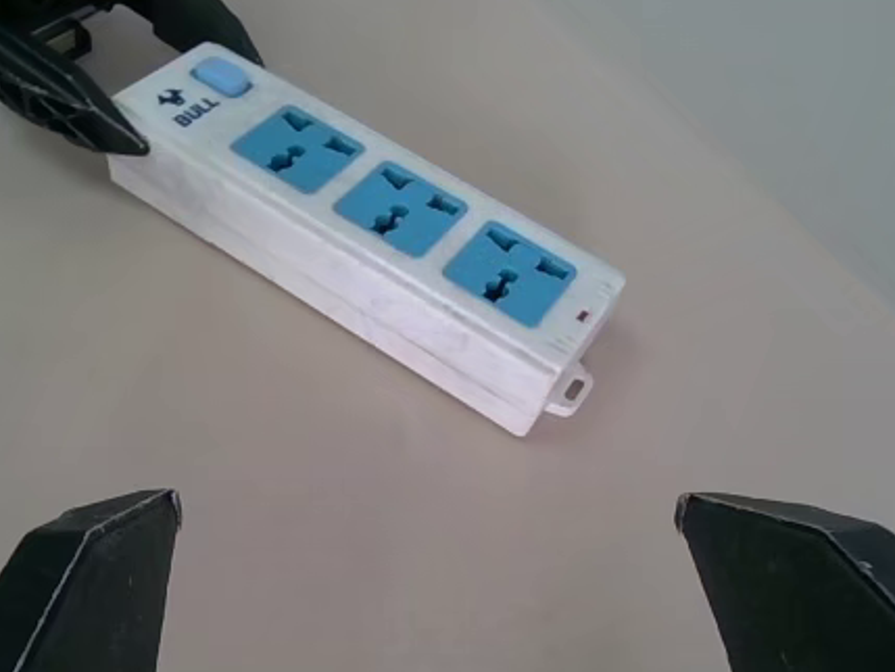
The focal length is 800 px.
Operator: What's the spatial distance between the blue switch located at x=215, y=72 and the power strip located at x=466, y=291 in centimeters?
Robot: 11.8cm.
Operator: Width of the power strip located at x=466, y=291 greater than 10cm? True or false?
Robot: False.
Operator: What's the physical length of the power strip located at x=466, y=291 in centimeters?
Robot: 17.0cm.
